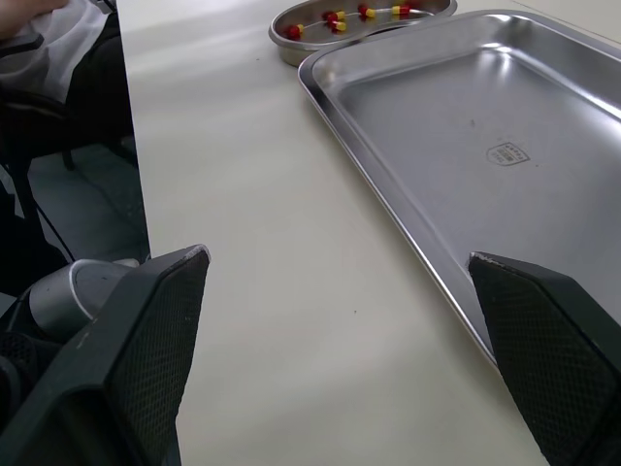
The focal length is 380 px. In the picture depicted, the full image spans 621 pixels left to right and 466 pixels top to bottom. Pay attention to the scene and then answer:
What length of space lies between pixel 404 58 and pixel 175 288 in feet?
1.003

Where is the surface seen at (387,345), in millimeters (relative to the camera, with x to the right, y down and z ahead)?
(34, 49, 168)

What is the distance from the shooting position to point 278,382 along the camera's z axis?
16.2 cm

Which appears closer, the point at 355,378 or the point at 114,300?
the point at 114,300

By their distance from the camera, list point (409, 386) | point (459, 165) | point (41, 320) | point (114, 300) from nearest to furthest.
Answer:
point (114, 300) < point (409, 386) < point (459, 165) < point (41, 320)

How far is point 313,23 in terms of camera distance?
38.3 centimetres

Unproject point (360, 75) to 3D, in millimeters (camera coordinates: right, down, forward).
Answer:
(41, -133, 316)

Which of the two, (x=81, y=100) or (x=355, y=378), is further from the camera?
(x=81, y=100)

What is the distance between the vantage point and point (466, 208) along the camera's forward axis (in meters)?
0.215

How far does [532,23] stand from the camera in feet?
0.961

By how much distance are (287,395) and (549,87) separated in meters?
0.284

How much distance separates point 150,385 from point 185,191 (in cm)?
20.1

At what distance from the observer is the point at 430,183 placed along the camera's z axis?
23.1 centimetres

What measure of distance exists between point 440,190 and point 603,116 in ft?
0.432

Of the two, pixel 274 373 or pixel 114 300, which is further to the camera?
pixel 274 373

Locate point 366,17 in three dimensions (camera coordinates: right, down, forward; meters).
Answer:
(0.056, -0.223, 0.386)

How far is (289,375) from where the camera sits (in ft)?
0.535

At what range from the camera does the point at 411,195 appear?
226 mm

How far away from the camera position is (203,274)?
0.099 metres

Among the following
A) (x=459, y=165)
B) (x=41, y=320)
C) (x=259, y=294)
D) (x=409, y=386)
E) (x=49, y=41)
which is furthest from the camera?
(x=49, y=41)

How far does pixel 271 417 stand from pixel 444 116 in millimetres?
230

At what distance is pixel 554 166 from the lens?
0.229 meters

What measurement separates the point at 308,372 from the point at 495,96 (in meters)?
0.245
